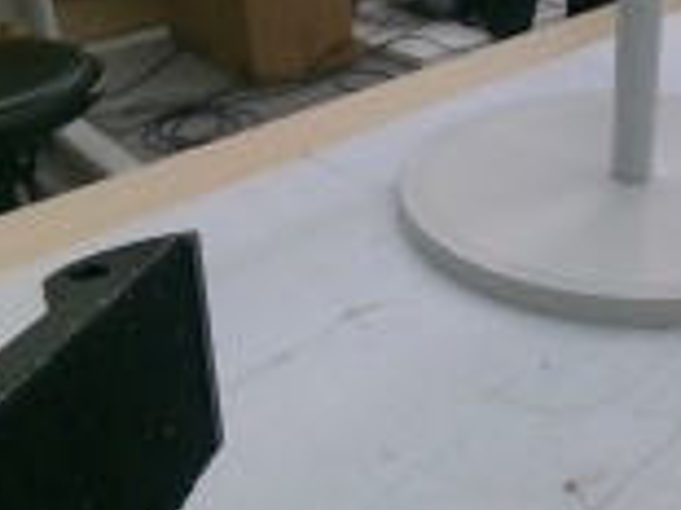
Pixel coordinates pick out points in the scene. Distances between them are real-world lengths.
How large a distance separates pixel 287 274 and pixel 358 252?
0.031 metres

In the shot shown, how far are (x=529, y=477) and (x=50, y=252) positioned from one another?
23.8cm

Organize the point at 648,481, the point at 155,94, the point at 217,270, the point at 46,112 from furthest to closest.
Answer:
the point at 155,94 → the point at 46,112 → the point at 217,270 → the point at 648,481

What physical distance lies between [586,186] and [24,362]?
1.209ft

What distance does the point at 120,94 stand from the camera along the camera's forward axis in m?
2.404

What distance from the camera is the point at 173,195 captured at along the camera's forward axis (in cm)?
46.7

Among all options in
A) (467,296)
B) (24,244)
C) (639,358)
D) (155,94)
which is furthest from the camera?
(155,94)

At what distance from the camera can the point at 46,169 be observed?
77.18 inches

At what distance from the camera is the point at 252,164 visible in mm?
492

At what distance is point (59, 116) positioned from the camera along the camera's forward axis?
3.962ft

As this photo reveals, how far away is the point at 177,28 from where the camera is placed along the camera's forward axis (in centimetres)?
266.2

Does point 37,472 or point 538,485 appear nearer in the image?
point 37,472

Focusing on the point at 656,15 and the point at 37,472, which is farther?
the point at 656,15

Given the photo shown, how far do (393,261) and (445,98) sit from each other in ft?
0.595

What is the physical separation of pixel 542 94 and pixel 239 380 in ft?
0.840

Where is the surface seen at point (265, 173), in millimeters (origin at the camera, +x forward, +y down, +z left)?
(480, -40, 34)

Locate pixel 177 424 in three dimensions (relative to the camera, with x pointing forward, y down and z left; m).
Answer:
(0.091, 0.015, 0.014)

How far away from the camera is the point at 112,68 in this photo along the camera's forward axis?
2.573m

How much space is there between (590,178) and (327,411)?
0.582ft

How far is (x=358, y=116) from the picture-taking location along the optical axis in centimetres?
53.7

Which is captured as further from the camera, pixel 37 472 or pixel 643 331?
pixel 643 331

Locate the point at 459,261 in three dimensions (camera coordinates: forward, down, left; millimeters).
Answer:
(375, 3, -47)

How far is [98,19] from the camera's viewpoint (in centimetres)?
271.8
